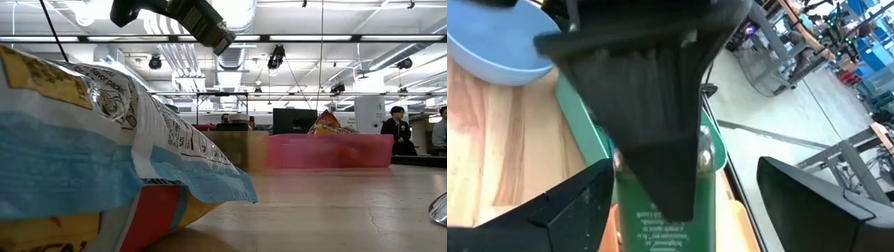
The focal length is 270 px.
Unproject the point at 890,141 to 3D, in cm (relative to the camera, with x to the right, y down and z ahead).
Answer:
(182.0, 12.9, 220.1)

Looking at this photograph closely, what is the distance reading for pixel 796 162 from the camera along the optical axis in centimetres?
292.7

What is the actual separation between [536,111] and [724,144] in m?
0.287

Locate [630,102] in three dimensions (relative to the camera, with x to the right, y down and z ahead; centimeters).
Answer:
(-1.3, -0.8, 8.6)

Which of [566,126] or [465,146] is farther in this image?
[566,126]

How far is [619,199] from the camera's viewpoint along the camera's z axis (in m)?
0.110

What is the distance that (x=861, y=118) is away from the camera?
5.091 meters

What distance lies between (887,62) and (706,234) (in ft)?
19.063

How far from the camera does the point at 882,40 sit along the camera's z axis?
448.2 cm

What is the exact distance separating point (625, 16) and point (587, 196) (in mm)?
51

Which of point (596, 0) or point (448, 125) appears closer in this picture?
point (596, 0)

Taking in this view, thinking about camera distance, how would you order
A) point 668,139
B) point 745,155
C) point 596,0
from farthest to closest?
point 745,155 > point 668,139 > point 596,0

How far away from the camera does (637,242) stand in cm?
11.4

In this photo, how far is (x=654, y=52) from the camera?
0.075 metres

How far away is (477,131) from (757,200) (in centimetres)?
208.9

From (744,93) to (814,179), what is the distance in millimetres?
3171

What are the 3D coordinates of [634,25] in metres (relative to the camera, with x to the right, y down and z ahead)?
(-0.009, -0.025, 0.065)

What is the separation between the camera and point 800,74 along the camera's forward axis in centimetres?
342.7

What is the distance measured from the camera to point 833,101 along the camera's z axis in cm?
478.4

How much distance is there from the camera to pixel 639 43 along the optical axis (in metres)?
0.070

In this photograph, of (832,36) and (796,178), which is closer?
(796,178)

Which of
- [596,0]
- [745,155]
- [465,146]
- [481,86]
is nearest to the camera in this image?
[596,0]

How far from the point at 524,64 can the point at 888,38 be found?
18.808ft
